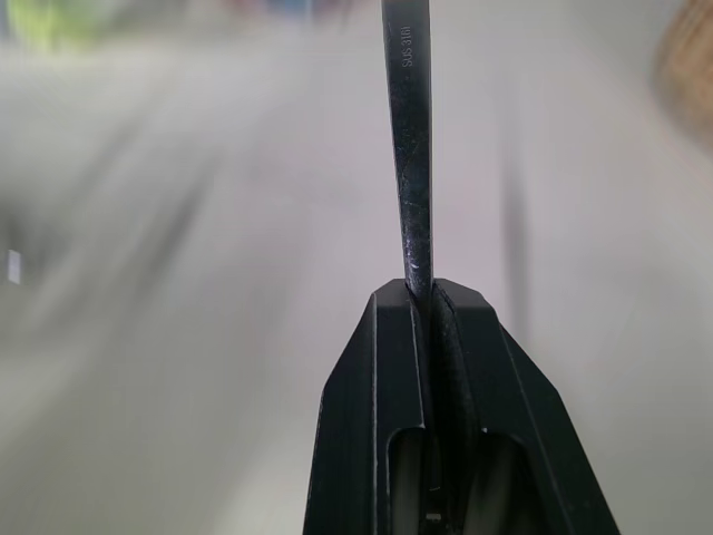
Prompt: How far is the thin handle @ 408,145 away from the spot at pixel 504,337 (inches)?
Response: About 1.5 inches apart.

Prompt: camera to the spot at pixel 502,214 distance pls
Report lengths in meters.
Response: That's 0.237 meters.

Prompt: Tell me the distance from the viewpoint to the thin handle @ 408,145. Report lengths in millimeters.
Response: Roughly 84 millimeters.

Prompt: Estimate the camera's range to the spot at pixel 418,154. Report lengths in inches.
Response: About 3.3 inches.

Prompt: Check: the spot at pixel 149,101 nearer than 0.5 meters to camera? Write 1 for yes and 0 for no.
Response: 1

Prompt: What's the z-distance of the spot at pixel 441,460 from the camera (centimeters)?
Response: Approximately 6.8 centimeters.

